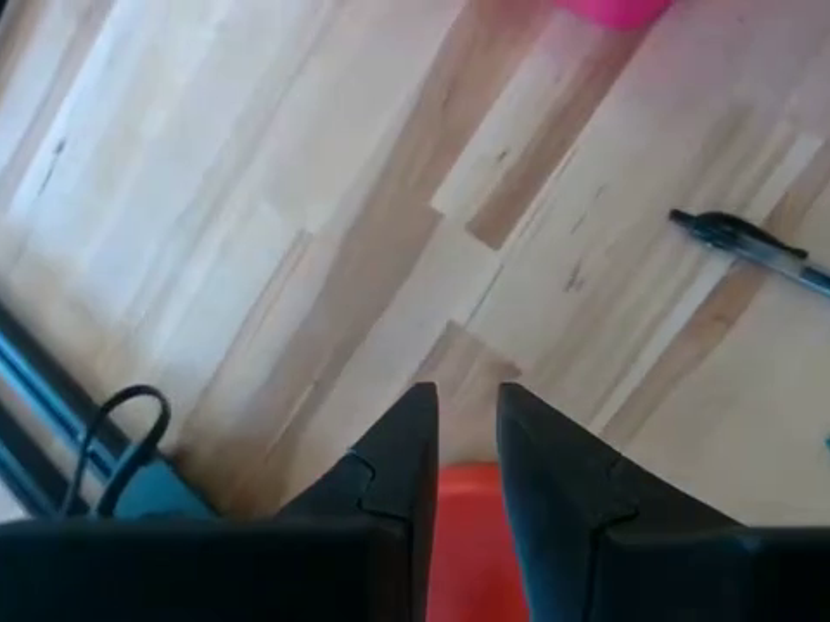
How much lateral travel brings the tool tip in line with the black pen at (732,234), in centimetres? 12 to the right
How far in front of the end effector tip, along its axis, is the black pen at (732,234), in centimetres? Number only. 14
